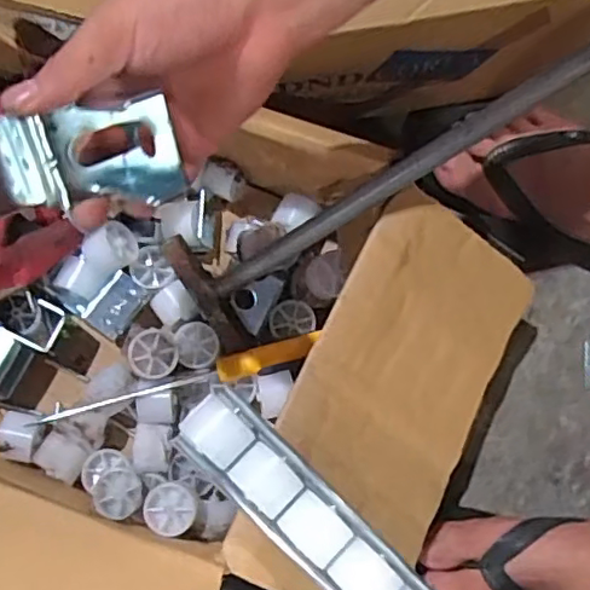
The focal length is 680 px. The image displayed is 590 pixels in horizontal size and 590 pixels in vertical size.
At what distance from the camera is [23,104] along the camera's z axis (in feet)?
0.97

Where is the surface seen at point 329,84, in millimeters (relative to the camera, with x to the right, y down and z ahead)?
(24, -149, 493)

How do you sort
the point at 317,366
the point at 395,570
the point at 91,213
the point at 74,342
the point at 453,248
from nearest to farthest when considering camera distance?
the point at 91,213 < the point at 395,570 < the point at 317,366 < the point at 453,248 < the point at 74,342

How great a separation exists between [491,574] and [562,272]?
0.24 m

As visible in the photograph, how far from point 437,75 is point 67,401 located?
36.7 cm

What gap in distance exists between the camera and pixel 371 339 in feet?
1.44

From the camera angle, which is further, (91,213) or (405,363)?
(405,363)

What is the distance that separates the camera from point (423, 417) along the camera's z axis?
1.515 feet

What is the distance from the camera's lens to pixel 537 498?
53.2 centimetres

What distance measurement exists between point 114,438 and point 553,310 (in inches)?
14.17

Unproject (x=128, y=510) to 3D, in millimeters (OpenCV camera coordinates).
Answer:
(-112, 146, 451)

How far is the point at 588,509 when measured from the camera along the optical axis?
0.53m

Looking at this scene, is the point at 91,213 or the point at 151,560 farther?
the point at 151,560

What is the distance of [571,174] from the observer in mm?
549

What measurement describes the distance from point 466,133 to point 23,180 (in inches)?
10.06

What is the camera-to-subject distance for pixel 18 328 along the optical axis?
0.50 meters

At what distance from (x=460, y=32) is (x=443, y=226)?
4.93 inches

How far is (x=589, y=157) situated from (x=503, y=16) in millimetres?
151

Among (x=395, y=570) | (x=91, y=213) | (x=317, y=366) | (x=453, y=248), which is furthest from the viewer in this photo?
(x=453, y=248)

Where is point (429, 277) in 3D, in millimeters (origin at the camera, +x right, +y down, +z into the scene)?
(89, -11, 461)

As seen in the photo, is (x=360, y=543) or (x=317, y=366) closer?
(x=360, y=543)

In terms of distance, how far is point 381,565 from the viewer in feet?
1.16

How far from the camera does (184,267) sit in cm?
49.4
